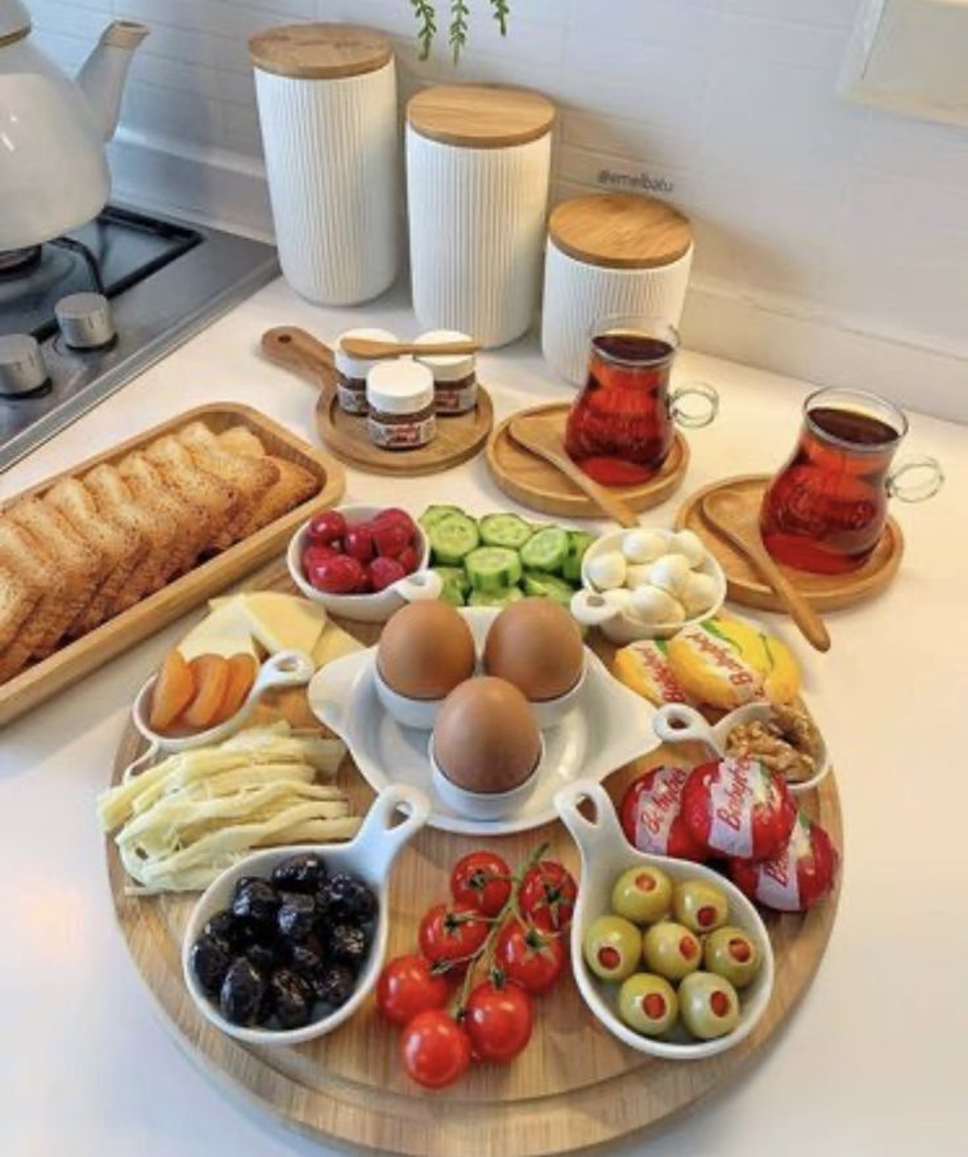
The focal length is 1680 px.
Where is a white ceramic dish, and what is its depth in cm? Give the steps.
Location: (404, 747)
Edge pixels: (318, 718), (657, 745)
Span in the image = sqrt((657 - 318)^2 + (745 - 718)^2) = 340 px
Real span ≈ 17.2 cm
Depth = focal length * real span / span in the image = 1680 * 17.2 / 340 = 85.0 cm
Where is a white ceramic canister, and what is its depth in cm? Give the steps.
Location: (331, 156)
Edge pixels: (318, 24), (347, 303)
Span in the image = sqrt((347 - 318)^2 + (303 - 24)^2) = 281 px
Real span ≈ 18.1 cm
Depth = focal length * real span / span in the image = 1680 * 18.1 / 281 = 108.2 cm
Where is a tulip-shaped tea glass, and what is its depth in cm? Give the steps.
Location: (842, 482)
Edge pixels: (792, 565), (889, 402)
Span in the image = sqrt((889 - 792)^2 + (565 - 402)^2) = 190 px
Real span ≈ 10.7 cm
Depth = focal length * real span / span in the image = 1680 * 10.7 / 190 = 94.6 cm
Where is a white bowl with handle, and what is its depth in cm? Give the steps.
Location: (597, 904)
Edge pixels: (563, 788), (726, 1049)
Span in the image = sqrt((726 - 563)^2 + (1049 - 788)^2) = 308 px
Real span ≈ 14.1 cm
Depth = focal length * real span / span in the image = 1680 * 14.1 / 308 = 76.9 cm
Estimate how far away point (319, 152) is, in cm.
107.2
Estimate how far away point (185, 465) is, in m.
0.97
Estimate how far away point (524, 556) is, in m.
0.94
